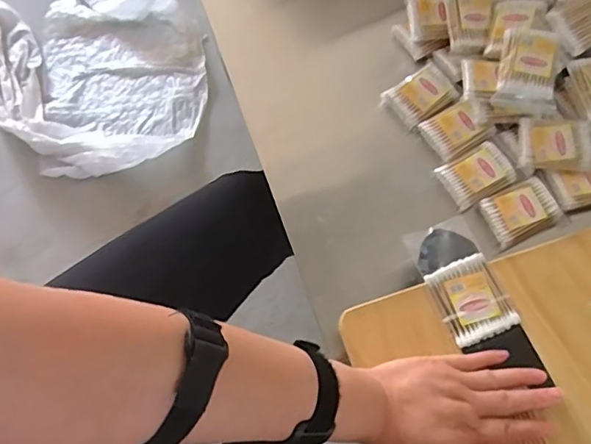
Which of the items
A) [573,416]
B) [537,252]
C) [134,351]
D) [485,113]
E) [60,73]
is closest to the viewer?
[134,351]

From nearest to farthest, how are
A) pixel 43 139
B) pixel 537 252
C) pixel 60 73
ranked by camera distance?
pixel 537 252
pixel 43 139
pixel 60 73

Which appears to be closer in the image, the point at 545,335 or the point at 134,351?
the point at 134,351

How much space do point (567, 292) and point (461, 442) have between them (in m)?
0.180

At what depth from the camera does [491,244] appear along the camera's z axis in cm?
57.5

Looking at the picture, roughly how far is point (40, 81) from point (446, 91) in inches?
38.48

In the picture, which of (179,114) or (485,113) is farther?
(179,114)

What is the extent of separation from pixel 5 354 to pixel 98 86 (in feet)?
3.689

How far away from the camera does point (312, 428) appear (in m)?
0.374

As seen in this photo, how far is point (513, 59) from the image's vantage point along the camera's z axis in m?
0.571

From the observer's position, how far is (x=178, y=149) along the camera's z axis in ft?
3.669

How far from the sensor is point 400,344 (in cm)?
48.6

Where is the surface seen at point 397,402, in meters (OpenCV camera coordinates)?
(0.083, 0.147, 0.429)

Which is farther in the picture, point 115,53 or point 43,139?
point 115,53

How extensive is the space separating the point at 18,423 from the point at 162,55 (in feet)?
3.725

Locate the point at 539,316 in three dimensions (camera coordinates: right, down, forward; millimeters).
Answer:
(225, 87, 485)

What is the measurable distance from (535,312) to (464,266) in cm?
7.5

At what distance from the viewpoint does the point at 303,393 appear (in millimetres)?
359

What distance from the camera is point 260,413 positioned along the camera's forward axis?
0.347 metres

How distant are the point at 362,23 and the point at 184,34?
521 mm

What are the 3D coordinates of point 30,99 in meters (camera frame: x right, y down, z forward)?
(-0.593, -0.274, 1.179)

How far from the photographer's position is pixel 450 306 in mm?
487

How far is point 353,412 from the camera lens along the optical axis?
386 millimetres
